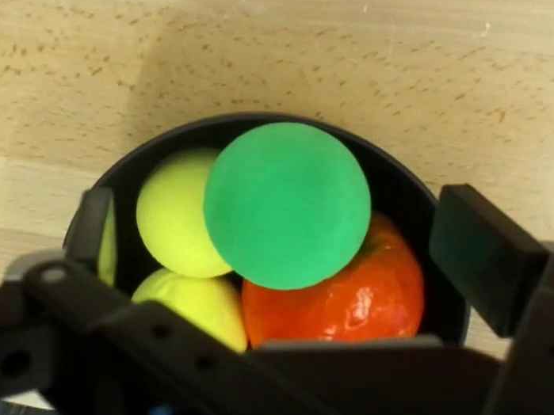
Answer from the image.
### which of the green ball seen at x=287, y=205 and the yellow ball seen at x=174, y=211 does the camera see from farther away
the yellow ball

### which of point x=521, y=213 and the yellow fruit seen at x=196, y=302 does the camera see from farther away
point x=521, y=213

### which of point x=371, y=240 and point x=215, y=200 does the camera see from farther away
point x=371, y=240

### which of the tomato seen at x=349, y=302 and point x=5, y=379 does the camera see from farther away
the tomato seen at x=349, y=302

